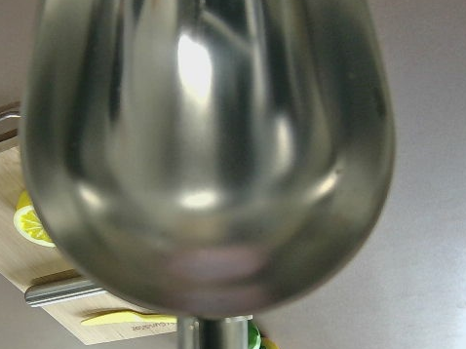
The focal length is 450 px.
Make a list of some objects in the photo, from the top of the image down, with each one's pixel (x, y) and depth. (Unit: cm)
1. yellow lemon: [26, 221]; 40.1 cm
2. yellow knife: [123, 316]; 54.7 cm

